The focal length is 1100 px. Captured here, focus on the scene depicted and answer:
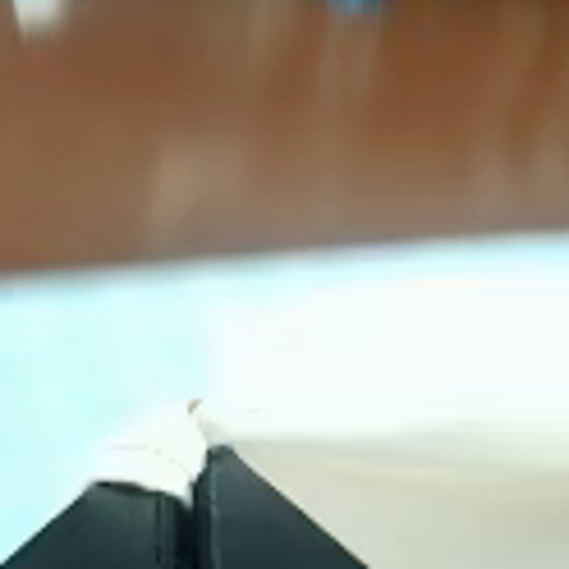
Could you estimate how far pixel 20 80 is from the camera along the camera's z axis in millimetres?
1048

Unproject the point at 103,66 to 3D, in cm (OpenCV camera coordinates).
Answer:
(-17.9, -21.6, 108.5)

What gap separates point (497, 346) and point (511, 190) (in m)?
0.199

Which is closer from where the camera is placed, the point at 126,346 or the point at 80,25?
the point at 126,346

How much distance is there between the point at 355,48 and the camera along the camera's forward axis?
1.180 meters

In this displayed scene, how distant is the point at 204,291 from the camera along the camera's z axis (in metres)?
0.916

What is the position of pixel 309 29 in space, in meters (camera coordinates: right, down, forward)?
(0.026, -0.272, 1.189)

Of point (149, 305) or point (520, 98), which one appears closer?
point (149, 305)

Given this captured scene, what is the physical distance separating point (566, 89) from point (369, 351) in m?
0.451

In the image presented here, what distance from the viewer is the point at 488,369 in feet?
3.018

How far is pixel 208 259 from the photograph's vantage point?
941 mm

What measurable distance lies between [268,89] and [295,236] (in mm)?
200

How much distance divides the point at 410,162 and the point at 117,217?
0.977 ft

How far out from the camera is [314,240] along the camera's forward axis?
0.979 metres

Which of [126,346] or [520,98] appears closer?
[126,346]

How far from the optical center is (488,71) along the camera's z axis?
119.4 centimetres

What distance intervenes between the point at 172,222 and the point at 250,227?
0.069 meters

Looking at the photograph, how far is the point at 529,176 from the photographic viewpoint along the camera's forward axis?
43.01 inches

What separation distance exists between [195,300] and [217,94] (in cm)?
27.0

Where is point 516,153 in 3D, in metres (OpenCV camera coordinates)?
(0.228, -0.129, 1.112)

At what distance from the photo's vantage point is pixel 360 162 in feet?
3.476
